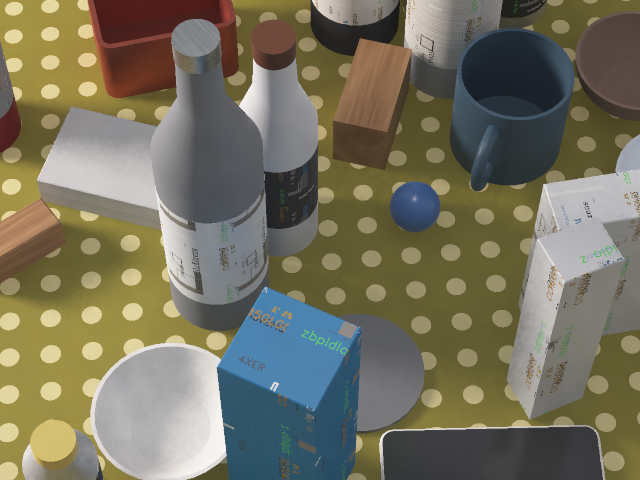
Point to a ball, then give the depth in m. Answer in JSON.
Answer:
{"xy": [415, 206], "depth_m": 1.235}

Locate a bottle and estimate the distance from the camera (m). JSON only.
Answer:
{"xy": [60, 454], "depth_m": 1.047}

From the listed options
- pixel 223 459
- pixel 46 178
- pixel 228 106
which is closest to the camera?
pixel 228 106

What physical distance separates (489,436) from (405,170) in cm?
24.6

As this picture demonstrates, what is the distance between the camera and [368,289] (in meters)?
1.24

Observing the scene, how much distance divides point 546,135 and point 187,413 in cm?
35.0

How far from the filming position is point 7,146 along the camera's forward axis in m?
1.31

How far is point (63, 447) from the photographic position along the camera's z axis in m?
1.05

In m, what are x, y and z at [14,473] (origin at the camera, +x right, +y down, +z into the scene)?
(-0.220, 0.168, 1.155)

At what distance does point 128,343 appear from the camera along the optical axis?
3.977ft

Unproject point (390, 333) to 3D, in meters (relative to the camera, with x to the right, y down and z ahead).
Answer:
(0.053, 0.071, 1.213)

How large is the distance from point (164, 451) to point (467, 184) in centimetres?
33.1

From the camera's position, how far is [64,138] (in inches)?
50.27

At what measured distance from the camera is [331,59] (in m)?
1.36

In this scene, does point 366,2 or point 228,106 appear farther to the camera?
point 366,2

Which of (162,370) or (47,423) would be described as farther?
(162,370)

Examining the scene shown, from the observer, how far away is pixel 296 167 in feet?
3.80

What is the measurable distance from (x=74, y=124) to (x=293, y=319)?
372mm

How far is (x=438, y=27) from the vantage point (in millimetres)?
1263
